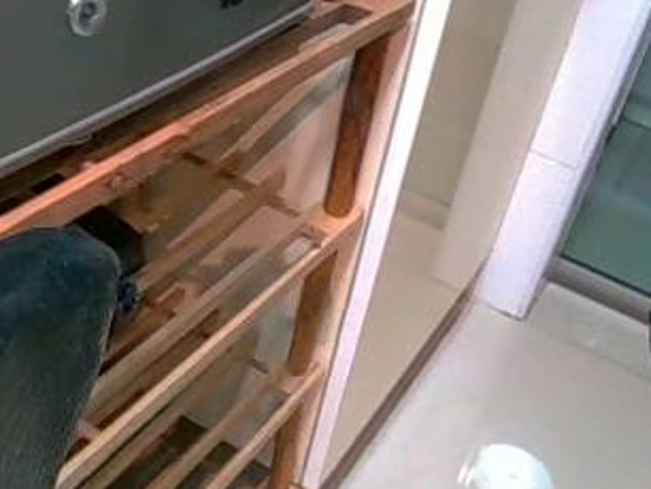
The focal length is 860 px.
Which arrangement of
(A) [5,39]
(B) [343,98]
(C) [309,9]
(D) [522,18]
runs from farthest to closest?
(D) [522,18], (B) [343,98], (C) [309,9], (A) [5,39]

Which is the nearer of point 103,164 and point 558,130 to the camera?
point 103,164

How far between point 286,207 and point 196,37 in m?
0.28

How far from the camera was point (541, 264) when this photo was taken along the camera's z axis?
1.18 metres

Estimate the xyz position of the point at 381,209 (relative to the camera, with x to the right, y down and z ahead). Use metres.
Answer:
(0.045, -0.029, 0.688)

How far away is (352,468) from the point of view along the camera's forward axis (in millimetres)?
1013

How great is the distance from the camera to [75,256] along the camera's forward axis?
89mm

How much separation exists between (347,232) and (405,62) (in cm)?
14.4

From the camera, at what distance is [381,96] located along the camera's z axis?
627 millimetres

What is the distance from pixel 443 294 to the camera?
101.2cm

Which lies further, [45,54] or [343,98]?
[343,98]

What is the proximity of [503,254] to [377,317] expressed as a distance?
43.6cm

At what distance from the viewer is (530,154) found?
110.1 cm

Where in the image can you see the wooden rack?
(211, 247)

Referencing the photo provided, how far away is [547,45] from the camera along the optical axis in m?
0.93

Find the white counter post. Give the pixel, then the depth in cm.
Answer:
(575, 79), 103.4 cm

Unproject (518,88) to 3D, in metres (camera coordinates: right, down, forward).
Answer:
(0.201, -0.165, 0.892)

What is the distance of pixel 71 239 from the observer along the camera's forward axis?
0.09m

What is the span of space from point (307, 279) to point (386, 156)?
0.403ft
